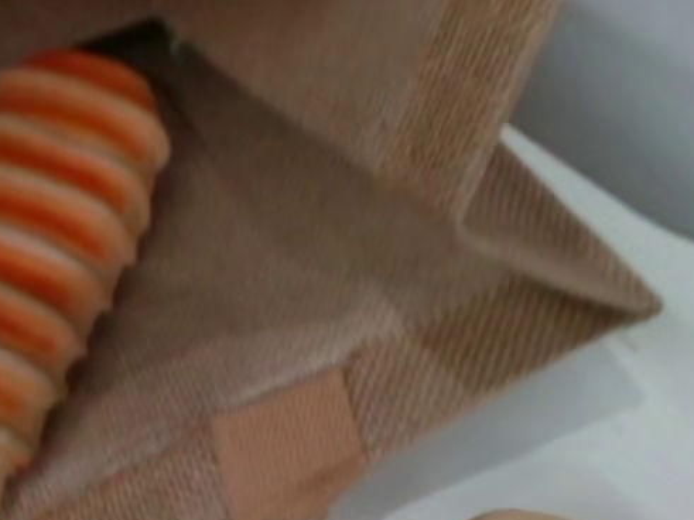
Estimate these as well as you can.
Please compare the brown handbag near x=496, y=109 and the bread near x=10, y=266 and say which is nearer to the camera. the brown handbag
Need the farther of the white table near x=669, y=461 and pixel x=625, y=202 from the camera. pixel x=625, y=202
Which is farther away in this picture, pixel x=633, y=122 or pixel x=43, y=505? pixel x=633, y=122
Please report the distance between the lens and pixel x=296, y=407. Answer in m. 0.235 meters
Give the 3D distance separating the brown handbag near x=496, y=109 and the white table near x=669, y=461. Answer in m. 0.132 meters
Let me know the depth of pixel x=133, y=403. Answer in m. 0.246 meters
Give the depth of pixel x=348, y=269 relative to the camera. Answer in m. 0.257 meters
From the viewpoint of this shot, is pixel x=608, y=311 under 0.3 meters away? yes
